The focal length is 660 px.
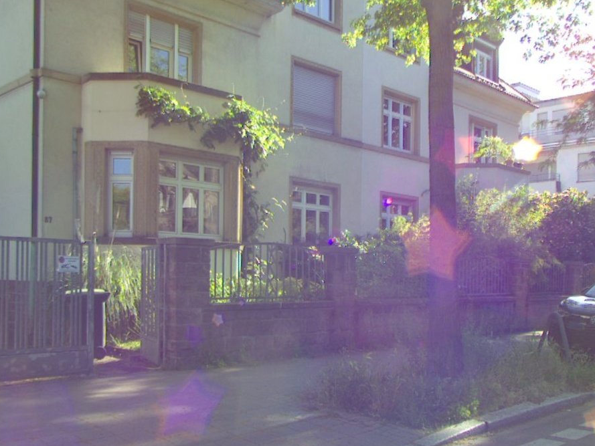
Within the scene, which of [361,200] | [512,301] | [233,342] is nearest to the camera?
[233,342]

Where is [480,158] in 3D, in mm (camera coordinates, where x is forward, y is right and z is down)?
(28238, 7548, -2537)

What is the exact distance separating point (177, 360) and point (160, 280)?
3.64 feet

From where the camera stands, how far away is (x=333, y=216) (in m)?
19.4

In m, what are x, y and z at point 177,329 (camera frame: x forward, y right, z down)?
(9.10, -1.67, 1.43)

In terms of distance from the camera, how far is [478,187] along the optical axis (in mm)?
23483

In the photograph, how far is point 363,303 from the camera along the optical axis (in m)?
12.0

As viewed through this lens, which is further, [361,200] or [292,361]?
[361,200]

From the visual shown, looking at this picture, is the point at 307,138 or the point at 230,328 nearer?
the point at 230,328

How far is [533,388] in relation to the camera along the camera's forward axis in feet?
26.3

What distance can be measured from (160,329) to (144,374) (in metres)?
0.93

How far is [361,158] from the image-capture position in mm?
20176

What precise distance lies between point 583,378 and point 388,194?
12.5 meters

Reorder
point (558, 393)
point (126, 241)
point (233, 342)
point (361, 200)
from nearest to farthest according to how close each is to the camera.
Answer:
point (558, 393), point (233, 342), point (126, 241), point (361, 200)

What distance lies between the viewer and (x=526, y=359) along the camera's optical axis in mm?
9232

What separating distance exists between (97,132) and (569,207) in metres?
17.6

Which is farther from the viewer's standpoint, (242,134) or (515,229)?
(515,229)

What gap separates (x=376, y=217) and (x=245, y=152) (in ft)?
18.6

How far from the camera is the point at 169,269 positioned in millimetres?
9247

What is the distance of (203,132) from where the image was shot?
14.3m

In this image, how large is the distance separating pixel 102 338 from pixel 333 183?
405 inches

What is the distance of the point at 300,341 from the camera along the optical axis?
1080 cm

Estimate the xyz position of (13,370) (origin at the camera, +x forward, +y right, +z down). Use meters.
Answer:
(7.56, -3.35, 1.66)
